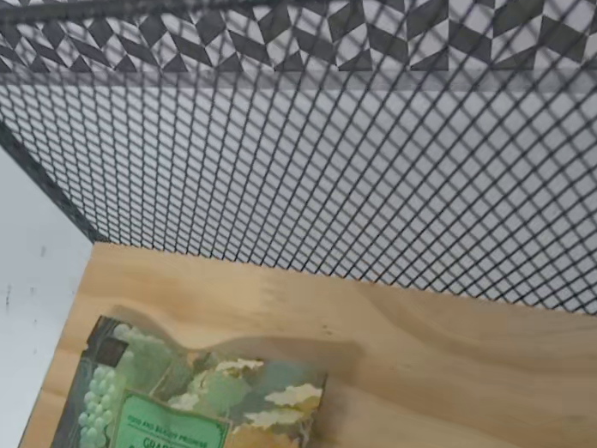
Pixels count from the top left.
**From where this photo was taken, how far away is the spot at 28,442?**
Around 16 cm.

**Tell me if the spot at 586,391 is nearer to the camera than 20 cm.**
yep

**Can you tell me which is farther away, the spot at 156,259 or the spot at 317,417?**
The spot at 156,259, by depth.

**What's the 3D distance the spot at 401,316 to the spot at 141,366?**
Looks like 7 cm.

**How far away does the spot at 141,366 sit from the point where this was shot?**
I'd say 16 cm.

